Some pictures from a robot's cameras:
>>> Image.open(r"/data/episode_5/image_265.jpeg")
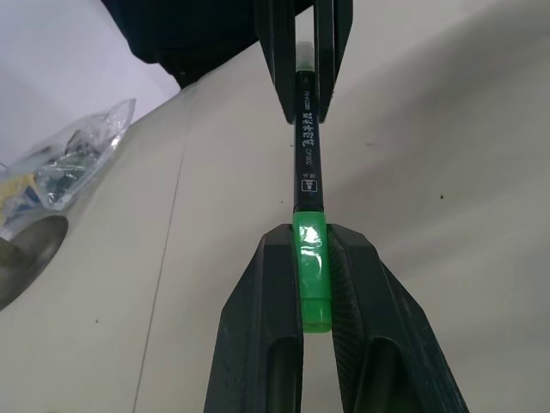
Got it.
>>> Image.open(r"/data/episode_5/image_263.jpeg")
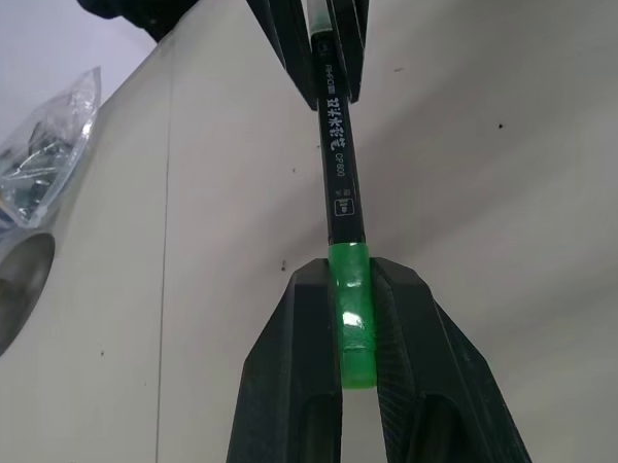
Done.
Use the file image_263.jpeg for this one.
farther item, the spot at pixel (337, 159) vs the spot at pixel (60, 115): The spot at pixel (60, 115).
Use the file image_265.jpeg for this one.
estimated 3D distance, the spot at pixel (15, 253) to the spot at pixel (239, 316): 21.9 inches.
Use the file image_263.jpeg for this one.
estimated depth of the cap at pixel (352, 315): 3.5 inches.
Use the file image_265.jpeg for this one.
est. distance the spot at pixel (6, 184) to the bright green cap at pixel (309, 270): 25.5 inches.
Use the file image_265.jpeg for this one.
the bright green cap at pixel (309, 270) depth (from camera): 3.4 inches.
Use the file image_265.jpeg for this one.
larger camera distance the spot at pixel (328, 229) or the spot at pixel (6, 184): The spot at pixel (6, 184).
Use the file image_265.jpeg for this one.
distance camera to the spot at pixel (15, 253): 18.9 inches.
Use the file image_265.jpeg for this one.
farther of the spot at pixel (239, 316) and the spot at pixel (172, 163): The spot at pixel (172, 163).
